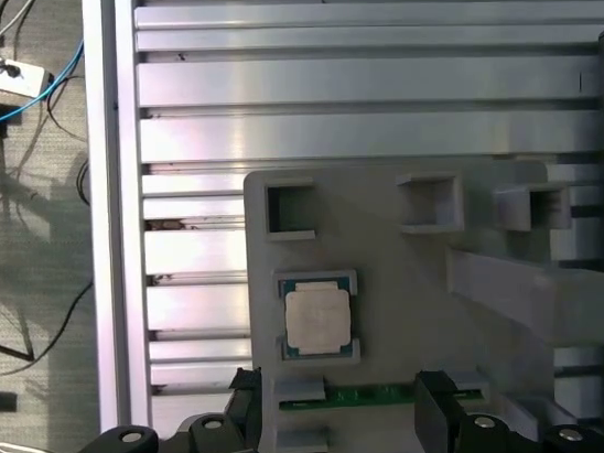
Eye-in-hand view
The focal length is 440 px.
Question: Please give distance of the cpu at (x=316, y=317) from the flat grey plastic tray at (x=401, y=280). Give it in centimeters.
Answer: 6.6 cm

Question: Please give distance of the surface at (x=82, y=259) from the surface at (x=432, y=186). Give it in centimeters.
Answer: 107.7 cm

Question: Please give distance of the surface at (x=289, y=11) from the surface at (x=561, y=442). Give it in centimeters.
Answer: 29.9 cm

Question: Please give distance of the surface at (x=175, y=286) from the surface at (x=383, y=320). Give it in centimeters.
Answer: 15.0 cm

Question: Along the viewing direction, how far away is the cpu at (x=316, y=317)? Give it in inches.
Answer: 11.6 in

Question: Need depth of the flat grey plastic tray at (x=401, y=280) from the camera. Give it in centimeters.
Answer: 30.8 cm

